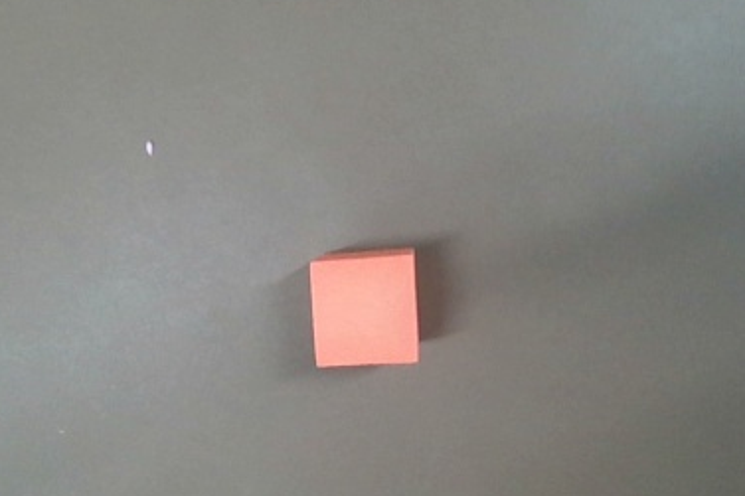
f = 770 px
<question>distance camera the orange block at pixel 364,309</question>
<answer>about 44.2 cm</answer>
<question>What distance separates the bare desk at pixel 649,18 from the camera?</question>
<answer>about 46.4 cm</answer>
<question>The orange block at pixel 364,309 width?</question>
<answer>about 6.1 cm</answer>
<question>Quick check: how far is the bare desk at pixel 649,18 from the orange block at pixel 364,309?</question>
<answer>about 24.9 cm</answer>
